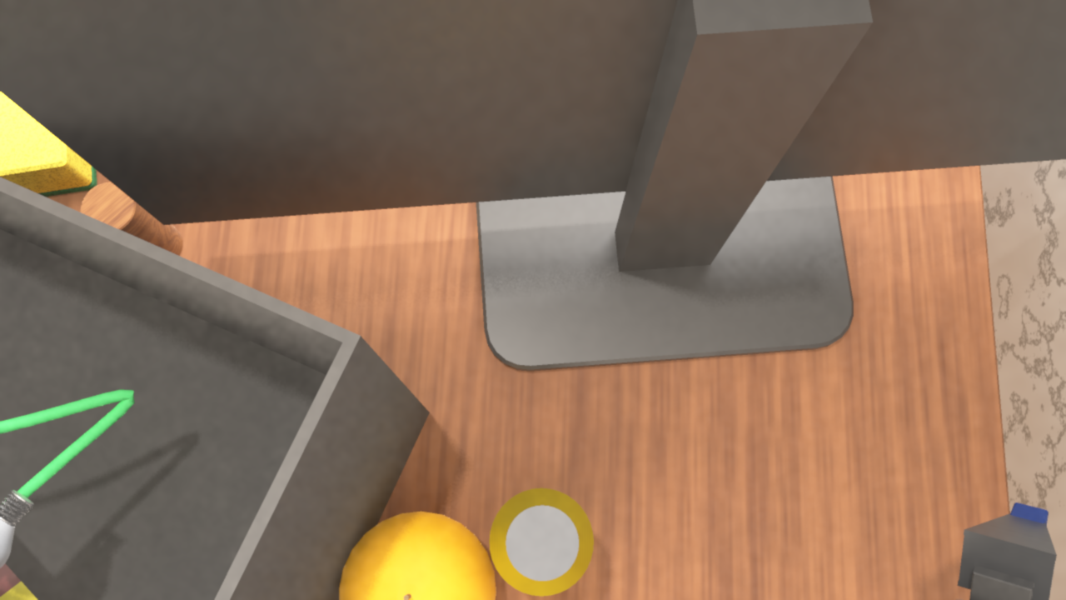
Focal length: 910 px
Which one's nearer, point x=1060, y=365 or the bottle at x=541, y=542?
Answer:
the bottle at x=541, y=542
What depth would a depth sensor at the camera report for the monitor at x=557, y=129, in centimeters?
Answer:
40.6 centimetres
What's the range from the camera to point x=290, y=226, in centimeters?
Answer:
56.3 centimetres
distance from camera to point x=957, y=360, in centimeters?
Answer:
54.2 centimetres
